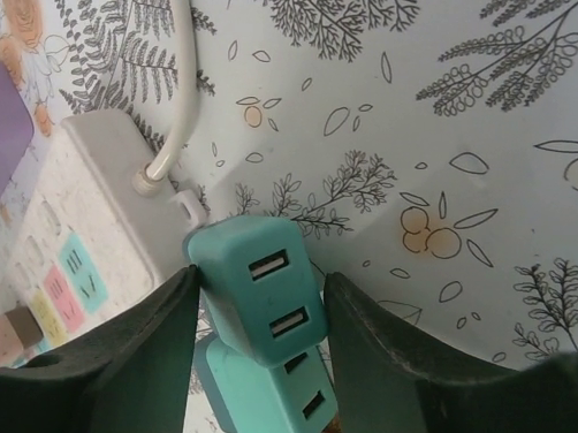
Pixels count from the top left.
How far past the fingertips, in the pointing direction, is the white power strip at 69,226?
Close to 0.047 metres.
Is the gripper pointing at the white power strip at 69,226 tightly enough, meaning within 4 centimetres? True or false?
False.
